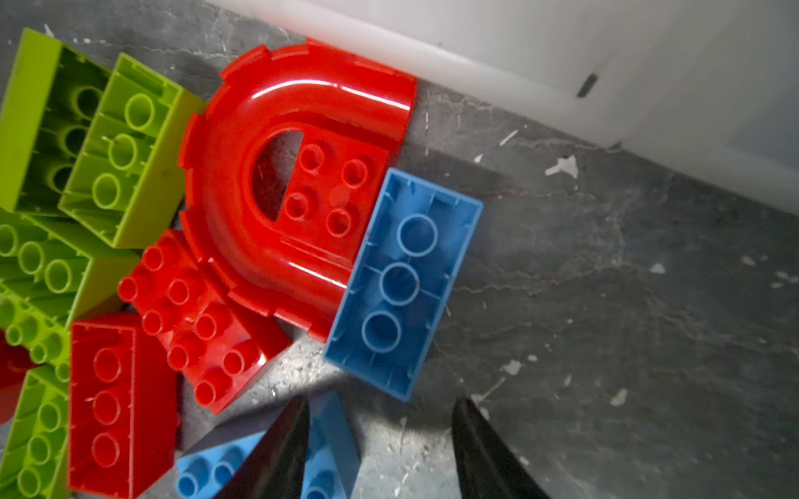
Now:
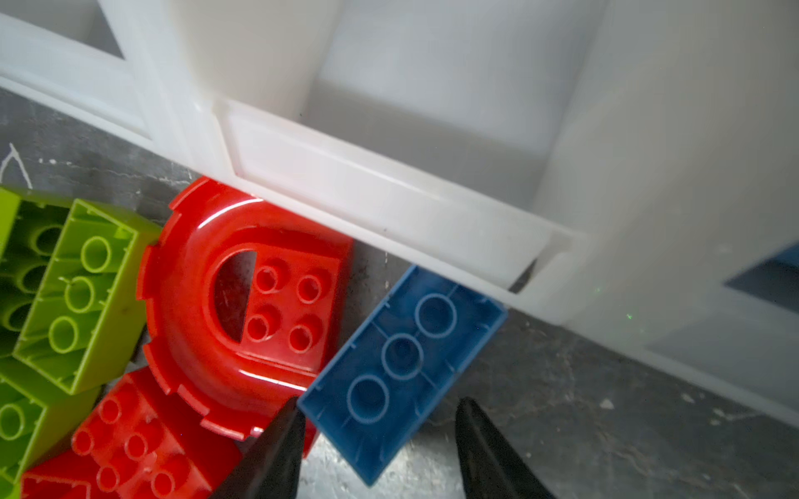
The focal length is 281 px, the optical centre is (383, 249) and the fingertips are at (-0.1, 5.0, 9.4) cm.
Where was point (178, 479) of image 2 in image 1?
[220, 325]
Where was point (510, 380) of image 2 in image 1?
[554, 245]
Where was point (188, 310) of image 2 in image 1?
[227, 183]
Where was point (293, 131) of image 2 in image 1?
out of view
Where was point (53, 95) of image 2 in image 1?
out of view
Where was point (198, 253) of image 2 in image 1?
[243, 128]
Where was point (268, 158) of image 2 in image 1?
out of view
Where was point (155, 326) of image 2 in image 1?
[193, 197]
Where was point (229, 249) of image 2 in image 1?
[275, 126]
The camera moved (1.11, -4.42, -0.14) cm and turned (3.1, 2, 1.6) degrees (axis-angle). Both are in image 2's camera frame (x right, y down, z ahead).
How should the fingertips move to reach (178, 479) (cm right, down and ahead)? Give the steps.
In image 1: (220, 325)
Lens distortion: small
Corrected for the turn = (220, 325) rotated by (-3.1, -2, -1.6) degrees = (206, 348)
Shift in y = 348 - 479 = -131 px
Pixels from centre = 348 - 249 = 99 px
Depth = (focal length × move down - pixels from centre × move ahead) / shift = (281 × (-4.42) - 99 × (-0.14)) / (-131) = (-1242.02 - (-13.86)) / (-131) = -1228.16 / (-131) = 9.4 cm
Right of the camera ≈ -6.9 cm
Down from the camera ≈ 7.3 cm
Offset = (right, down, depth) - fingertips = (-6.9, 7.3, 9.4) - (-0.1, 5.0, 9.4) = (-6.8, 2.3, 0.0) cm
If I closed now, would that point be between the fingertips? no
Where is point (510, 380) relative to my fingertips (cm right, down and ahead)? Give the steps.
In image 1: (554, 245)
Lens distortion: small
Corrected for the turn = (554, 245) rotated by (-3.1, -2, -1.6) degrees = (541, 256)
Shift in y = 256 - 380 = -124 px
Pixels from centre = 256 - 249 = 7 px
Depth = (focal length × move down - pixels from centre × move ahead) / shift = (281 × (-4.42) - 7 × (-0.14)) / (-124) = (-1242.02 - (-0.98)) / (-124) = -1241.04 / (-124) = 10.0 cm
Right of the camera ≈ 4.5 cm
Down from the camera ≈ 4.4 cm
Offset = (right, down, depth) - fingertips = (4.5, 4.4, 10.0) - (-0.1, 5.0, 9.4) = (4.6, -0.6, 0.6) cm
If I closed now, would that point be between the fingertips? maybe
